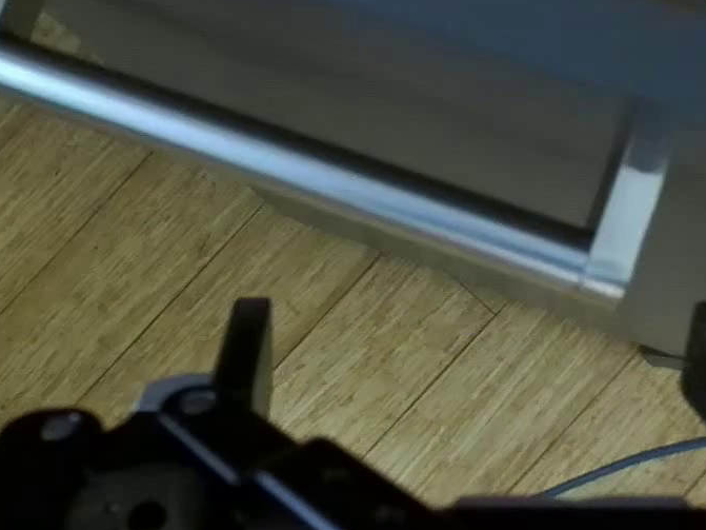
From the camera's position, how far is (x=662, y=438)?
2.763 ft

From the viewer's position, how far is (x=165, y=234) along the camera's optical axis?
878 mm

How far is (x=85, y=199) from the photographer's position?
0.883 m

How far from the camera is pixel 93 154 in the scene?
2.895 feet

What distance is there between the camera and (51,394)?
2.888ft

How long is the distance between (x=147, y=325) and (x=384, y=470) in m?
0.312

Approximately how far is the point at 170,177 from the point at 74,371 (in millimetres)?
248

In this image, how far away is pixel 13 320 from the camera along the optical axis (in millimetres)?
885

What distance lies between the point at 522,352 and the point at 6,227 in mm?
606

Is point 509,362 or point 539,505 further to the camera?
point 509,362

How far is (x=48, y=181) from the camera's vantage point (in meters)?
0.886

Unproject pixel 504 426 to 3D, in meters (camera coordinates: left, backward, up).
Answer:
(-0.165, -0.853, -0.175)

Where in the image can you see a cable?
[632,462]

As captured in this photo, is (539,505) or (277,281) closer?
(539,505)

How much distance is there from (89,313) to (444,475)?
1.440ft

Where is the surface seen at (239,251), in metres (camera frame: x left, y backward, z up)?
(0.130, -0.874, 0.016)

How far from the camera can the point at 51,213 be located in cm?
88.6
